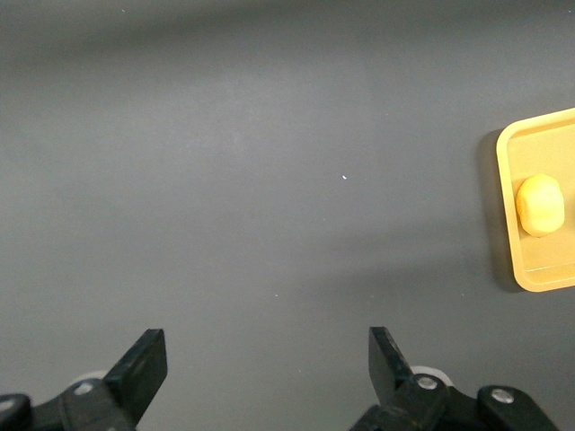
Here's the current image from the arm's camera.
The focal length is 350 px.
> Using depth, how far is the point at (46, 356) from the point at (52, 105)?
Straight-line distance, the point at (46, 356) to the point at (52, 105): 44.6 centimetres.
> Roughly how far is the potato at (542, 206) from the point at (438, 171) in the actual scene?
The distance of the potato at (542, 206) from the point at (438, 171) is about 14.7 centimetres.
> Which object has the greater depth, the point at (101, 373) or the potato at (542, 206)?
Between the point at (101, 373) and the potato at (542, 206), the greater distance from the camera belongs to the point at (101, 373).
